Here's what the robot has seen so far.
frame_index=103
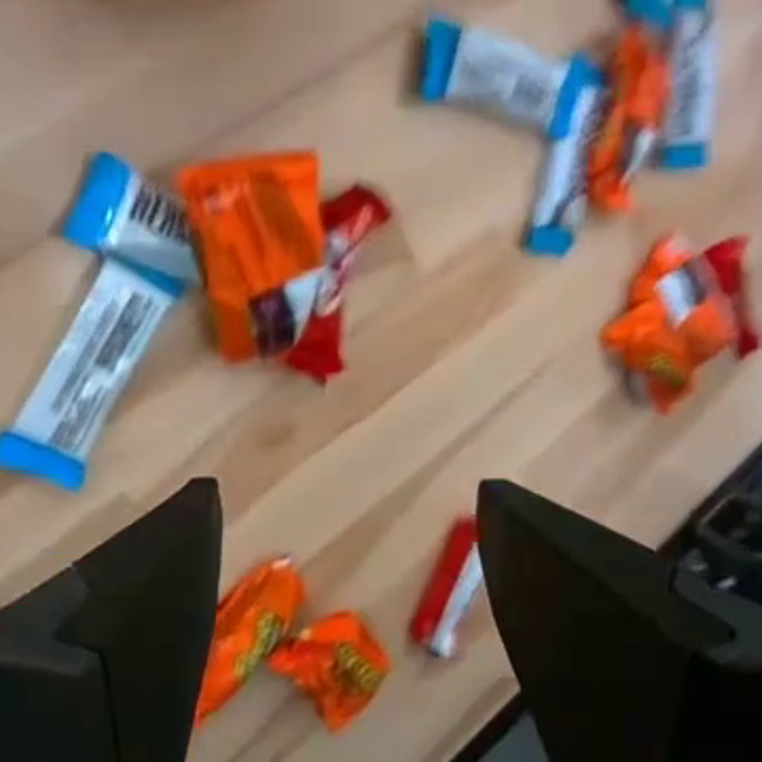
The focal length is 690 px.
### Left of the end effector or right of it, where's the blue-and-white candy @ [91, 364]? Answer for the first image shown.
left

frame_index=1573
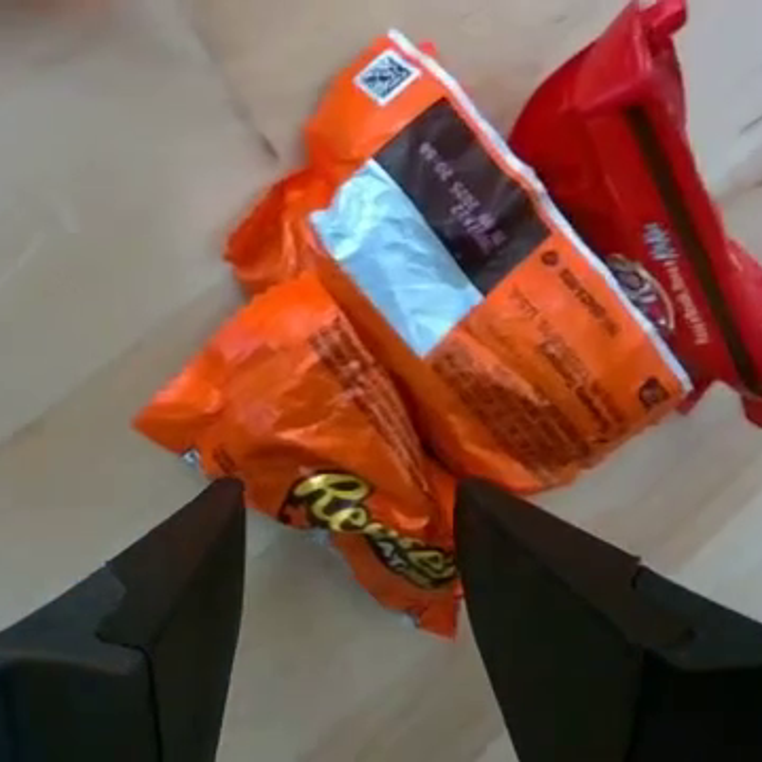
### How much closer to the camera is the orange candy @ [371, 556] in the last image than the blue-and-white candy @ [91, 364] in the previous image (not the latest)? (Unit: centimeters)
14.0 cm

